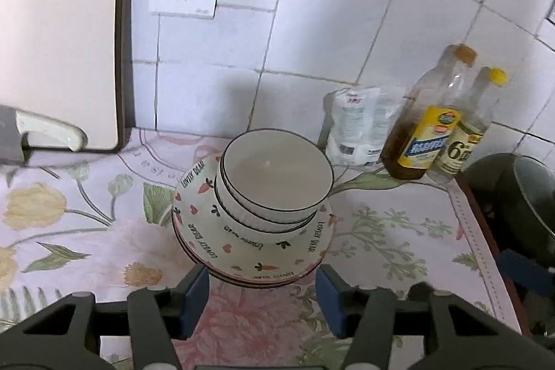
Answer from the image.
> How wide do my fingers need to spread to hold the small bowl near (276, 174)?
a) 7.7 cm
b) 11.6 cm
b
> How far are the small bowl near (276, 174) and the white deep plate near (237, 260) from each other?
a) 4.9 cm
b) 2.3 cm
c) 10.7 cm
c
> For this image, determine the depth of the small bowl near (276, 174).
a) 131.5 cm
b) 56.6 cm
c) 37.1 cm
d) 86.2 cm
c
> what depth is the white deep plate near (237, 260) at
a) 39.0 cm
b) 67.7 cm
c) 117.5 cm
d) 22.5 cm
a
